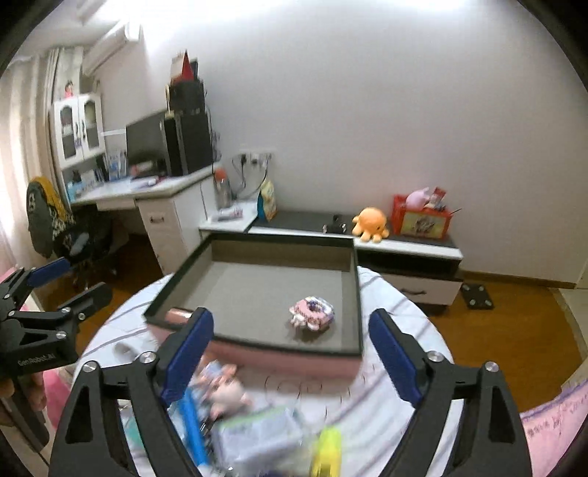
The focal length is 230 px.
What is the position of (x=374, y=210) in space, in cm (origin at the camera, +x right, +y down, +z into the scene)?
(42.9, -20.5, 107.3)

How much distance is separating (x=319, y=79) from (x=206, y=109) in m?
0.741

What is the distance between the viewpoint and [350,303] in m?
0.322

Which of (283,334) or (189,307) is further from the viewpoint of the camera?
(189,307)

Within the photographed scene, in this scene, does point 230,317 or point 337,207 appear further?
point 337,207

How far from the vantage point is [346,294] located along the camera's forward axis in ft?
1.136

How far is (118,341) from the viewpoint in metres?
0.264

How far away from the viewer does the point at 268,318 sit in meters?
0.318

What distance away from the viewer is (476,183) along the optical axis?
1.017 m

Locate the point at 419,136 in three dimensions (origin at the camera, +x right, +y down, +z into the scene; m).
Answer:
(0.733, -0.652, 1.005)

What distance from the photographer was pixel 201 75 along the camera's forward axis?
3.533ft

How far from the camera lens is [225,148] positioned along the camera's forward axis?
1339 mm

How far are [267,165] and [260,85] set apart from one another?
52.1 centimetres

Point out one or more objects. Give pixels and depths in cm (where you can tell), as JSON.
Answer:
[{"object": "floor", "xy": [515, 330]}, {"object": "air conditioner", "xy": [110, 44]}, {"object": "white glass-door cupboard", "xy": [77, 128]}, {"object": "low dark-topped cabinet", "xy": [404, 242], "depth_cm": 106.4}]

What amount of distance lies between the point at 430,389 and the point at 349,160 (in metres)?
1.316

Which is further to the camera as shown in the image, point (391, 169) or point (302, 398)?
point (391, 169)

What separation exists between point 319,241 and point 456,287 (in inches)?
42.42

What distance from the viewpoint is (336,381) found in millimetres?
230
